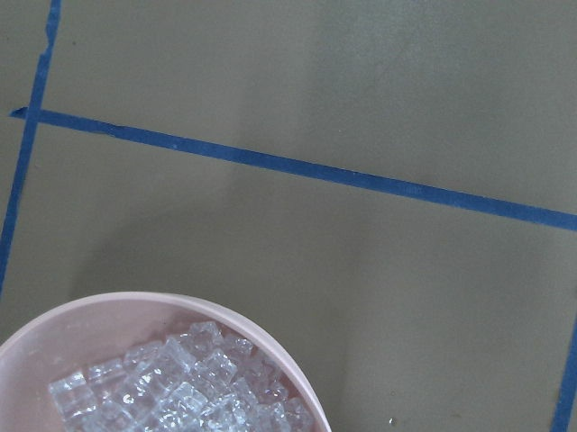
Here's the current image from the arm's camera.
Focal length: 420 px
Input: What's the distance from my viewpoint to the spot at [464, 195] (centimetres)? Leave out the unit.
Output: 27.4
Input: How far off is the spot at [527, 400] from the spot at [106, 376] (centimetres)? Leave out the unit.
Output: 27.3
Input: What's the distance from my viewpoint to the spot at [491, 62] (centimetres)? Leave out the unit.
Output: 27.4
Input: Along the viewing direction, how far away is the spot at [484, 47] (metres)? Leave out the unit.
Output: 0.274
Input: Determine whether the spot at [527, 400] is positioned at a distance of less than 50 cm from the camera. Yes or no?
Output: Yes
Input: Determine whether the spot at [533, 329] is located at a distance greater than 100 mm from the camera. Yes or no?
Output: Yes
